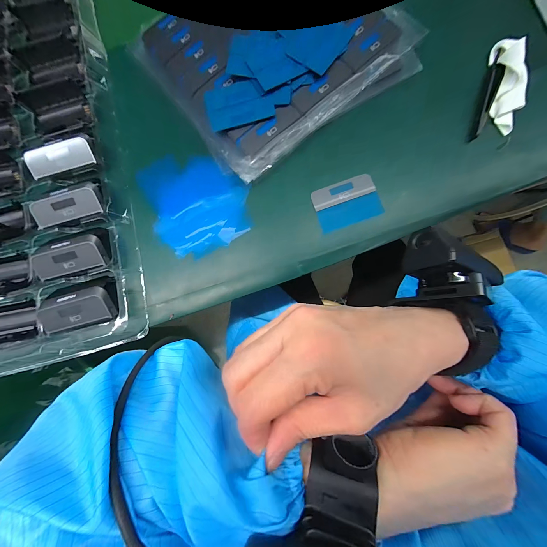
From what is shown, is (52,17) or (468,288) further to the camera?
(52,17)

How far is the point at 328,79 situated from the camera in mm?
256

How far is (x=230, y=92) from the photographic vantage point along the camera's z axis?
25.5 centimetres

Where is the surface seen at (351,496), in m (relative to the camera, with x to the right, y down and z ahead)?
(0.040, 0.113, 0.117)

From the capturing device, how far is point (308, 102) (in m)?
0.256

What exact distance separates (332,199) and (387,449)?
0.225 m

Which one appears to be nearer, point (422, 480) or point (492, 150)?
point (422, 480)

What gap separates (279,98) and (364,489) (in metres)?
0.331

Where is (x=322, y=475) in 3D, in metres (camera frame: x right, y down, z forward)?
(0.026, 0.107, 0.122)

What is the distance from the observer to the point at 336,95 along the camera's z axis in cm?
25.8

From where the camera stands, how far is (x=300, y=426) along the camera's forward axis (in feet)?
0.377

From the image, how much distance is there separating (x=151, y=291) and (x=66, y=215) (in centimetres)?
12.2

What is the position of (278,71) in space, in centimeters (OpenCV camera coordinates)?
(0.5, -21.9, 24.9)

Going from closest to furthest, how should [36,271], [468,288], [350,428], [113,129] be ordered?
1. [350,428]
2. [468,288]
3. [36,271]
4. [113,129]

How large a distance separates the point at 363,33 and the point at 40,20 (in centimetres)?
39.9

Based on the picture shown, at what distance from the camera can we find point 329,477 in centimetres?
12.2

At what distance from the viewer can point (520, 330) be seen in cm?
13.8

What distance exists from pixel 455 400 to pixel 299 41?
37.3 centimetres

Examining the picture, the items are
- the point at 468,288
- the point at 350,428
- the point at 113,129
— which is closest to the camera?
the point at 350,428

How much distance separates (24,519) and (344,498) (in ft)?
0.487

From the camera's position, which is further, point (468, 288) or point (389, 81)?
point (389, 81)

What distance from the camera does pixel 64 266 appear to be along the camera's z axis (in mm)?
245

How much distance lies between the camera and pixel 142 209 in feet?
0.887
